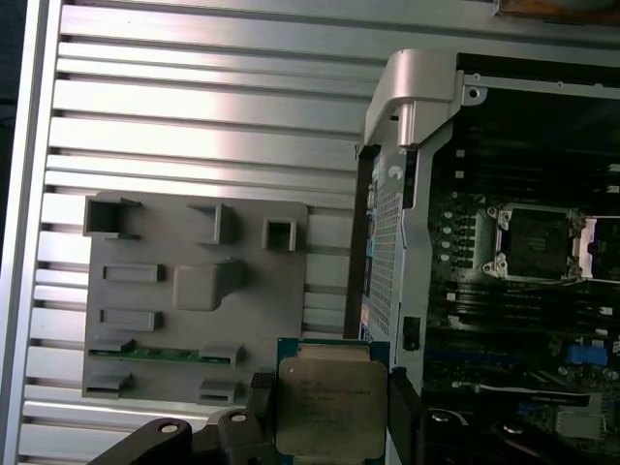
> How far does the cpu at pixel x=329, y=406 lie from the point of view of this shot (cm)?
14.8 centimetres
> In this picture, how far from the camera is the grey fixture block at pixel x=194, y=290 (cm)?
24.8 centimetres
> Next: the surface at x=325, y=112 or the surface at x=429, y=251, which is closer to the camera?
The surface at x=429, y=251
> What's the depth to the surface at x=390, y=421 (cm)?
14.4 centimetres
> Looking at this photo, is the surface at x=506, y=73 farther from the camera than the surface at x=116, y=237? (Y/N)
N
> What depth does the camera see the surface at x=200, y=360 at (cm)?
36.5 centimetres
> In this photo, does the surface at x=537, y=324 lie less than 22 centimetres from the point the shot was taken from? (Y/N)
N
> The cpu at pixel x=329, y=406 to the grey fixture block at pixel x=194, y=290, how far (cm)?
13.3 centimetres
